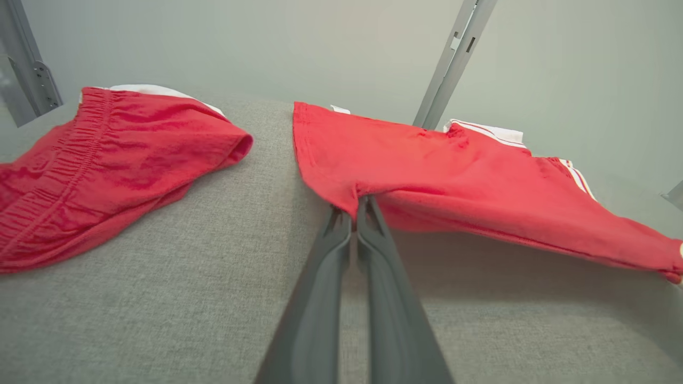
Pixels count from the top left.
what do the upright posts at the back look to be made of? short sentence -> They look like they're made of metal.
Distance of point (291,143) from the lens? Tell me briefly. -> Depth: 11.7 in.
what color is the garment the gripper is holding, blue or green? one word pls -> Red
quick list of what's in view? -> Two red garments with white trim, a dark two-fingered gripper, a grey surface, metal posts and a pale wall behind.
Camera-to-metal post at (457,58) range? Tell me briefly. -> Depth: 25.6 in.
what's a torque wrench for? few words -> Tightening bolts to a set torque
